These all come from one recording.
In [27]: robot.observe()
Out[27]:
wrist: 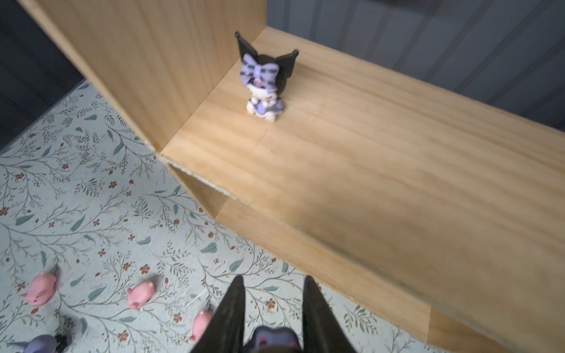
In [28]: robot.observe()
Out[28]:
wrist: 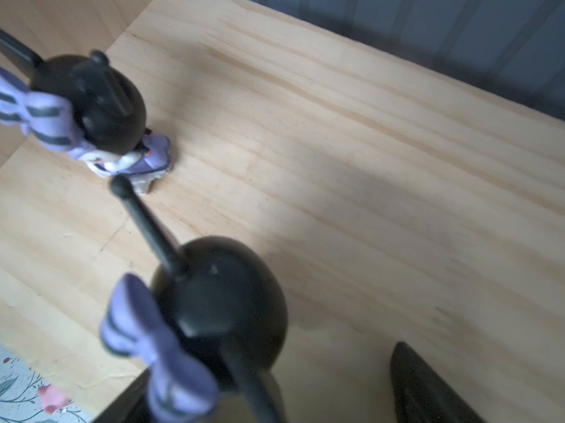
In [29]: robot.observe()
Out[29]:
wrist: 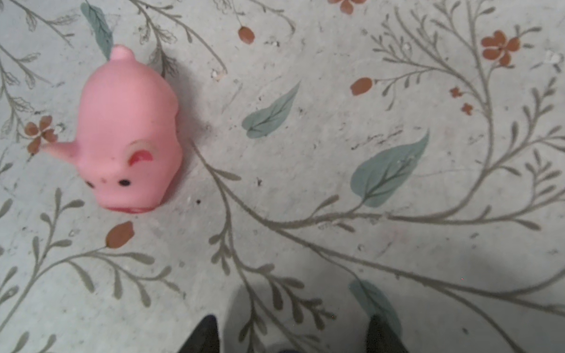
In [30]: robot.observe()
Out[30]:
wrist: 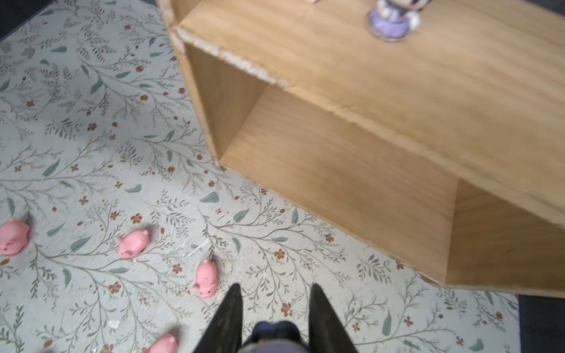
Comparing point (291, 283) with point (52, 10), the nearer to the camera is point (291, 283).
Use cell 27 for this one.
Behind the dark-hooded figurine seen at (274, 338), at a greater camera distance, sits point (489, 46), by 25 cm.
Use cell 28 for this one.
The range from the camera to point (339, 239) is 11 cm.
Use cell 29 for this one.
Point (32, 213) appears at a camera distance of 13 cm.
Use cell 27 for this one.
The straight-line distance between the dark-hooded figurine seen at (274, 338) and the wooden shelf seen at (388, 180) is 15 cm.
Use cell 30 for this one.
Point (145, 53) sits 48 cm from the camera.
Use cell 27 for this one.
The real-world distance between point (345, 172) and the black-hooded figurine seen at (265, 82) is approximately 9 cm.
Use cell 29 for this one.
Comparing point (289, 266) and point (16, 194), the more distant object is point (16, 194).
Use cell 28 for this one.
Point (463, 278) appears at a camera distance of 10 cm.
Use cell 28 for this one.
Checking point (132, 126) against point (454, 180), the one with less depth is point (132, 126).
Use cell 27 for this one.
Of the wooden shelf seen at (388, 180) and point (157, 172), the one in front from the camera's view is the wooden shelf seen at (388, 180).
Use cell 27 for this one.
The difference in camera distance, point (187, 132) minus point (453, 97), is -4 cm.
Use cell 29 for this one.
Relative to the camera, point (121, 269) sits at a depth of 12 cm.
